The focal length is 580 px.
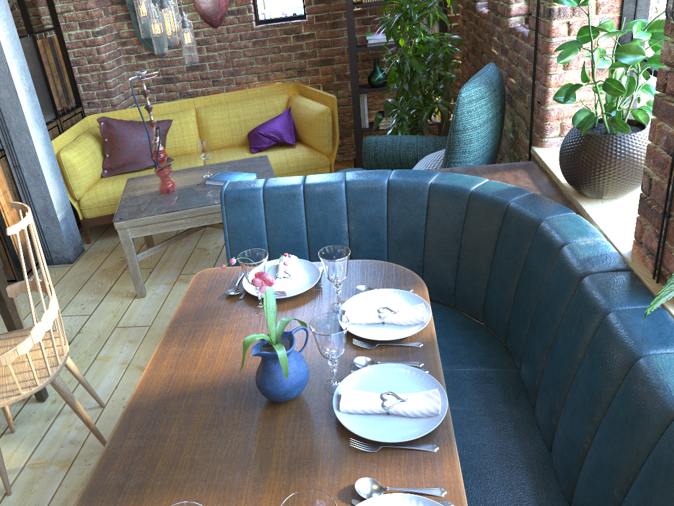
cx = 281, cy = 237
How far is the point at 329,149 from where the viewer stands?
164 inches

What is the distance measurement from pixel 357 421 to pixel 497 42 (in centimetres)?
248

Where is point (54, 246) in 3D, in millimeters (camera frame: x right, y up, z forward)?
(-1520, -54, 3885)

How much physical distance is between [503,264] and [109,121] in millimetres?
3152

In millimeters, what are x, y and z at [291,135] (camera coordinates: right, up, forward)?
(73, 770, 4354)

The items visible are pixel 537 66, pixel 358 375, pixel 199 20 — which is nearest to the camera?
pixel 358 375

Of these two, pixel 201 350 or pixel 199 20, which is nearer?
pixel 201 350

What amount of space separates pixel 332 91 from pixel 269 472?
3.87 meters

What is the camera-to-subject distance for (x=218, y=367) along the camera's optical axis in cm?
162

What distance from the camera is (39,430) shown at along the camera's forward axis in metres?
2.47

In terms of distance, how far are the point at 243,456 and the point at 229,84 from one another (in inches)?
154

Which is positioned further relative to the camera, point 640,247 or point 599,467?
point 640,247

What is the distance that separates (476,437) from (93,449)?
1495 mm

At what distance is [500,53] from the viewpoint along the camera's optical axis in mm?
3033

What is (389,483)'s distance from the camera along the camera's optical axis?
3.91ft

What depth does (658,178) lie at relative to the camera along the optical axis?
1.42 meters

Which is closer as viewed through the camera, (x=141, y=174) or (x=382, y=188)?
(x=382, y=188)

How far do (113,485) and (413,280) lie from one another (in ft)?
3.57

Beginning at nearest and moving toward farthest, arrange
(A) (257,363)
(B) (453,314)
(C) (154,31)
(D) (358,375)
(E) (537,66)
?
1. (D) (358,375)
2. (A) (257,363)
3. (B) (453,314)
4. (E) (537,66)
5. (C) (154,31)

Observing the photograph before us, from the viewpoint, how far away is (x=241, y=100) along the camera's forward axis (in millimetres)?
4641

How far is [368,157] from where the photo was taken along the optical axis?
3.34m

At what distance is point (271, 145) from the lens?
433 centimetres

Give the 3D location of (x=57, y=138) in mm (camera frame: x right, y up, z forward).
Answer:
(-1555, 692, 4017)
